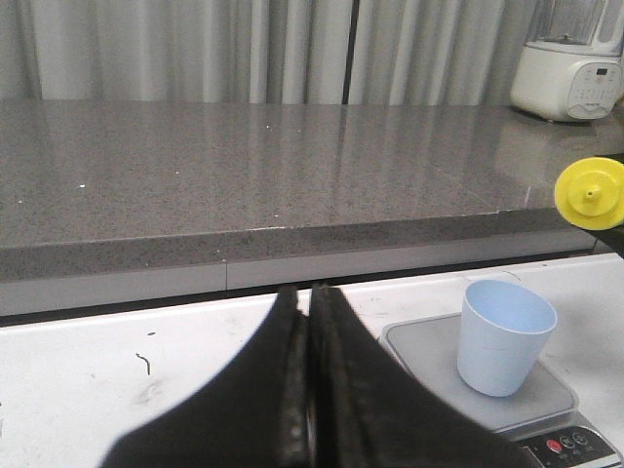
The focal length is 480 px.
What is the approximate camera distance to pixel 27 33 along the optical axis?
3.244 feet

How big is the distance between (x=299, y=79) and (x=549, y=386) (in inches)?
35.43

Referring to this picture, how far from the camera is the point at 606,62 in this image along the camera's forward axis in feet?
3.648

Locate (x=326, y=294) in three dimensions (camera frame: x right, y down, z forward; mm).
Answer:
(3, 20, 116)

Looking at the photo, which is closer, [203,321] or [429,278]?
[203,321]

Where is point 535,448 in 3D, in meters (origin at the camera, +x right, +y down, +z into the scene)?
(0.186, 0.197, 0.403)

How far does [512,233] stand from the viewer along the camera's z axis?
689 millimetres

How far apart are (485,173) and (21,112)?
0.861 meters

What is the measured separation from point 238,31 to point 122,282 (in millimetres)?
739

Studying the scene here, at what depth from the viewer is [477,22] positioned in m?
1.251

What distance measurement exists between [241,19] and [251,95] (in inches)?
6.50

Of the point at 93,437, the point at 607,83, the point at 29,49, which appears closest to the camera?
the point at 93,437

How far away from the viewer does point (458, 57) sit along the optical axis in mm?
1279

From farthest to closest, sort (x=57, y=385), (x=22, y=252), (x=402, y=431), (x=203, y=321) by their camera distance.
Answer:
1. (x=203, y=321)
2. (x=22, y=252)
3. (x=57, y=385)
4. (x=402, y=431)

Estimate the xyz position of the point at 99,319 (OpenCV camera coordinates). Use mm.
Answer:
(-239, 120, 541)

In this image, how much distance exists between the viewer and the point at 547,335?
0.388m

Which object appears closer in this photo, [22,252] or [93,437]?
[93,437]

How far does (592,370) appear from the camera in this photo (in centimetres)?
52.5

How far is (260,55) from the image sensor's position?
43.38 inches

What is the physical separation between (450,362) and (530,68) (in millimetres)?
979

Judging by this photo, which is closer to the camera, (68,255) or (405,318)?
(68,255)

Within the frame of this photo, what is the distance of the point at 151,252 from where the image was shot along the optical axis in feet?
1.747

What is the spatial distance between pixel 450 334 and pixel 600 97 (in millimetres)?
928
